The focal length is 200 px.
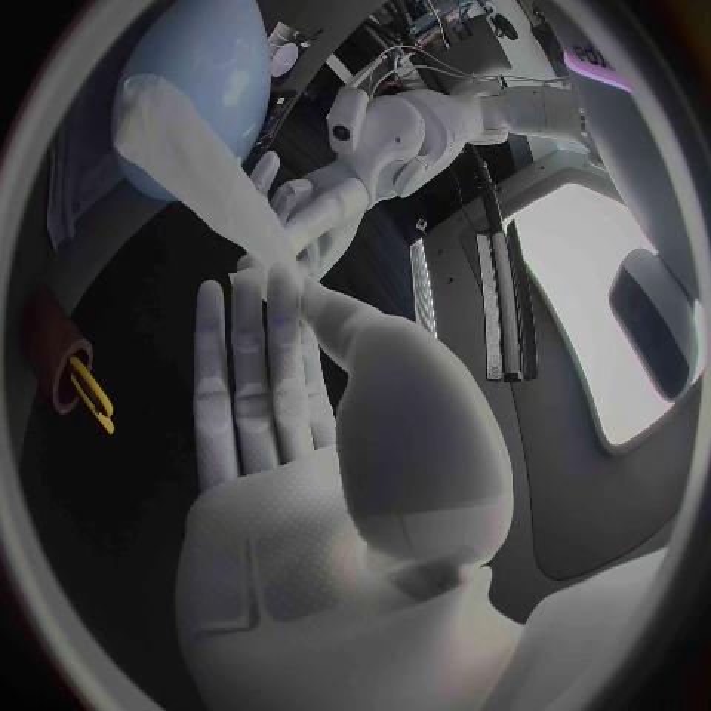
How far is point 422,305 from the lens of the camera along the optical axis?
2.059 meters

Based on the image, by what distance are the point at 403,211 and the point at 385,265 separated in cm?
115.7

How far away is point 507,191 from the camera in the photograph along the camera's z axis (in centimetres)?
172.5

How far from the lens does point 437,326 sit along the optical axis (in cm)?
184.4

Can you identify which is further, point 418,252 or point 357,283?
point 418,252

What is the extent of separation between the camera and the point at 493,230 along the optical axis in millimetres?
465

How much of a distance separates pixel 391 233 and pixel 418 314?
0.905 metres

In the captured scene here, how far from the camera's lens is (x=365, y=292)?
4.554 ft

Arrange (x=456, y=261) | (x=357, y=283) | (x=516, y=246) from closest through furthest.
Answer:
1. (x=516, y=246)
2. (x=357, y=283)
3. (x=456, y=261)

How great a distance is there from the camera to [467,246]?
1.939 meters

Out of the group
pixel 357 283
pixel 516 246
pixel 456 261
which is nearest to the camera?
pixel 516 246

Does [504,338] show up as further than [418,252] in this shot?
No

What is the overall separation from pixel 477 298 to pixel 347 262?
1.262 meters

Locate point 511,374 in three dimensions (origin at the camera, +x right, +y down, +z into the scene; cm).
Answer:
(41.3, 3.9, 40.7)

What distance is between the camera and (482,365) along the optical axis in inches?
54.26

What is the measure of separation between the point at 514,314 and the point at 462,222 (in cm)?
239.7

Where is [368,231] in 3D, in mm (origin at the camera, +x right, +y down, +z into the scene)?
(171, -928, 1727)

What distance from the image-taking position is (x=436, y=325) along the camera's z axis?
73.47 inches

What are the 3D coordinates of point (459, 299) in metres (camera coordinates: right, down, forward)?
(1.091, -0.437, 1.764)

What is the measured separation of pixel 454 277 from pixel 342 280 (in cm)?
139.4

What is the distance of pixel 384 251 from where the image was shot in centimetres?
188.6

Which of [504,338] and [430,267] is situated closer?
[504,338]

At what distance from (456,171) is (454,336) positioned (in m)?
1.917
